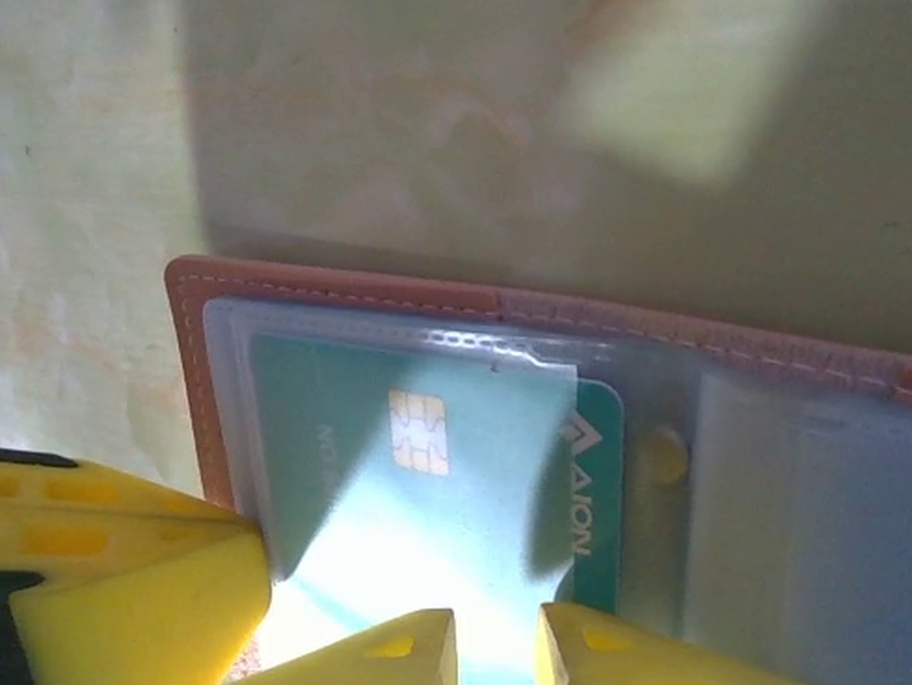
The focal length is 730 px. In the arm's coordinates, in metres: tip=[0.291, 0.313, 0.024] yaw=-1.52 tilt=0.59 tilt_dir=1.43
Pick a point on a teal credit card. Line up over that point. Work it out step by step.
Teal credit card: at (429, 470)
Going straight down, the gripper lands at: (528, 610)
Gap right in the image ≈ -0.014 m
Gap up in the image ≈ 0.019 m
Image right, in the arm's axes = (cos(yaw), sin(yaw)) = (cos(-1.52), sin(-1.52)) = (0.051, -0.999)
Image up, in the arm's axes = (-sin(yaw), cos(yaw)) = (0.999, 0.051)
Move = gap right × image right + gap up × image up = -0.014 × (0.051, -0.999) + 0.019 × (0.999, 0.051) = (0.018, 0.015) m
Goal = tip + move = (0.291, 0.313) + (0.018, 0.015) = (0.309, 0.328) m
Length of the move = √(0.018² + 0.015²) = 0.023 m
Lined up already (within 0.02 m)? 0.023 ≥ 0.02, so no
